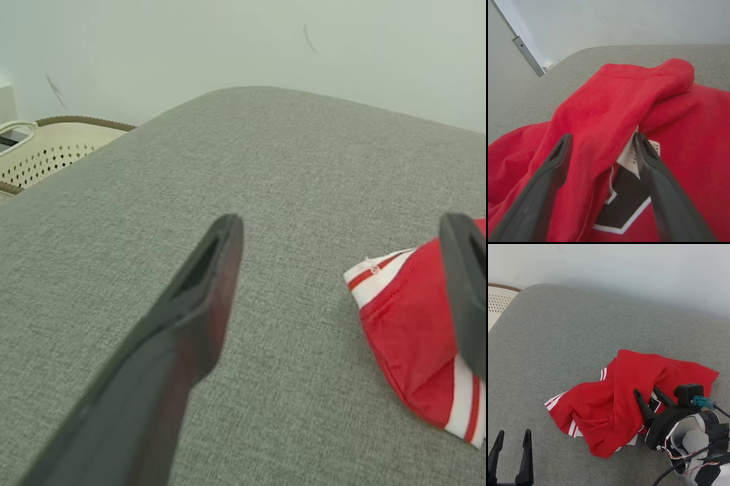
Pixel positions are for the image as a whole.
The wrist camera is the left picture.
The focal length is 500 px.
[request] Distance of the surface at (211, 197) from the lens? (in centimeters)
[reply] 32.3 centimeters
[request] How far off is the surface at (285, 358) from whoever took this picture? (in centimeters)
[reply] 22.8 centimeters
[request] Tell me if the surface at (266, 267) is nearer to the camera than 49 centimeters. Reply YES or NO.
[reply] YES
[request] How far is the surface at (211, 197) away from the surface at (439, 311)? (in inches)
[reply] 6.8 inches
